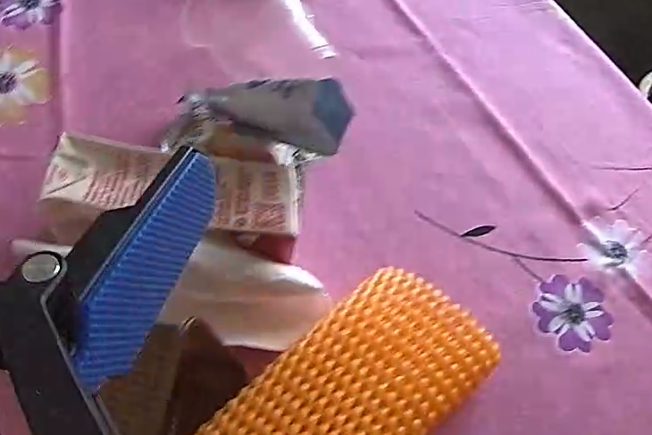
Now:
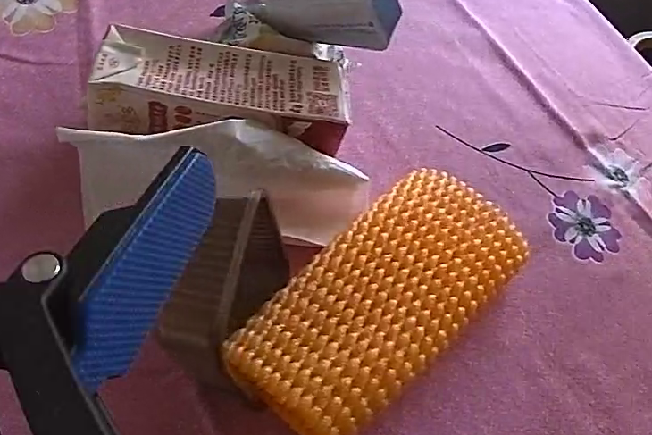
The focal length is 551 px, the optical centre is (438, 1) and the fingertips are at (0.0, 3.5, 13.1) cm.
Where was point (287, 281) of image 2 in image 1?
[237, 392]
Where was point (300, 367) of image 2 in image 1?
out of view
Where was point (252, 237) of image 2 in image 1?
[184, 362]
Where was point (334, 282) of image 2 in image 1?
[281, 396]
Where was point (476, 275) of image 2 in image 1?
[435, 386]
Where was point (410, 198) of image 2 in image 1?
[368, 306]
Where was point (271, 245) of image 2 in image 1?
[217, 360]
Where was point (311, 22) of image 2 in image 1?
[266, 120]
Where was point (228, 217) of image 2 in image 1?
[159, 344]
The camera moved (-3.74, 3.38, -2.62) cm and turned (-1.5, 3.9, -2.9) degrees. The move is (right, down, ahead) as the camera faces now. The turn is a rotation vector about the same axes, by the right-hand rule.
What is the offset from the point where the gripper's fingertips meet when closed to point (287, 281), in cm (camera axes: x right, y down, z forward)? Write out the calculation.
Match in image 1: (237, 392)
Lens distortion: too large to triangulate
Depth by eye ≈ 19.5 cm
Right of the camera ≈ -6.1 cm
Down from the camera ≈ 11.3 cm
Offset = (right, down, depth) - fingertips = (-6.1, 11.3, 19.5) - (0.0, 3.5, 13.1) = (-6.1, 7.8, 6.4) cm
Is that point where the fingertips would close? no
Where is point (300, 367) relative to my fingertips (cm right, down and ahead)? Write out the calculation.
Match in image 1: out of view, so can't triangulate
Depth by eye ≈ 15.0 cm
Right of the camera ≈ -4.6 cm
Down from the camera ≈ 12.2 cm
Offset = (right, down, depth) - fingertips = (-4.6, 12.2, 15.0) - (0.0, 3.5, 13.1) = (-4.6, 8.7, 1.9) cm
Is that point where the fingertips would close? no
